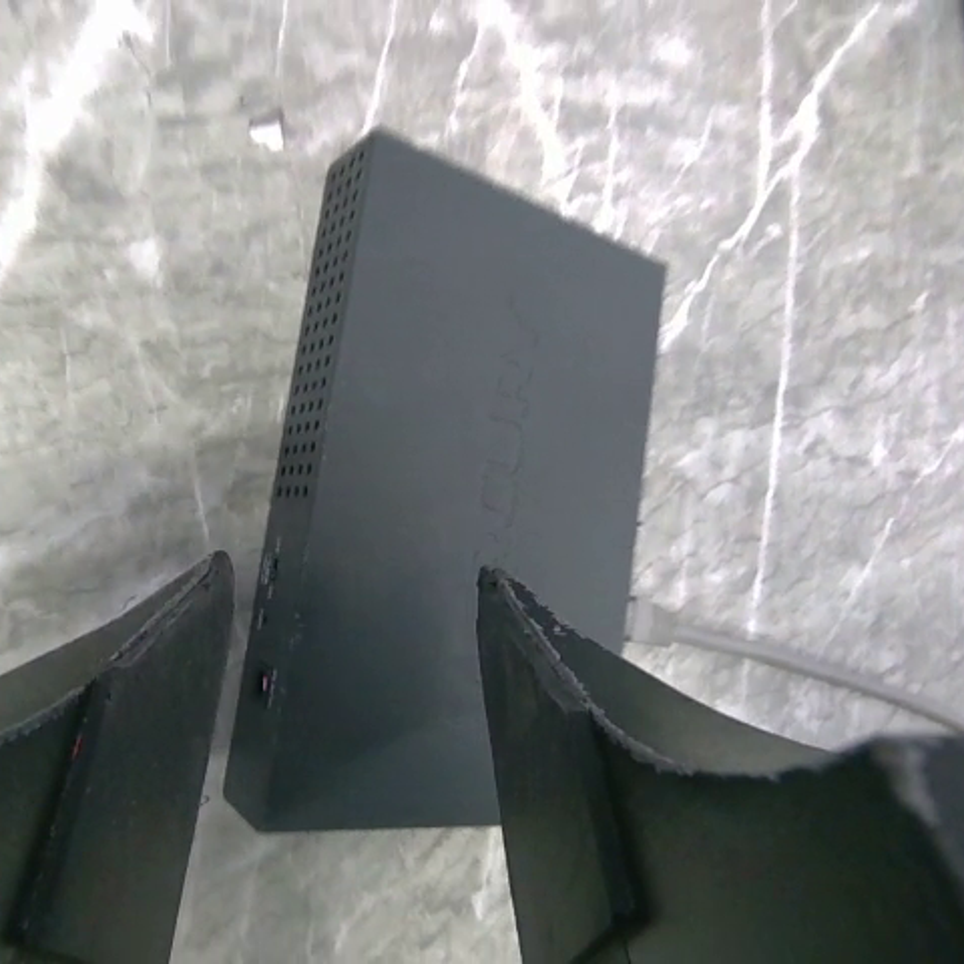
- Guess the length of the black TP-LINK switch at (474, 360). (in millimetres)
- 156 millimetres.
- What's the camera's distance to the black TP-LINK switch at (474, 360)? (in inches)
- 7.5 inches.
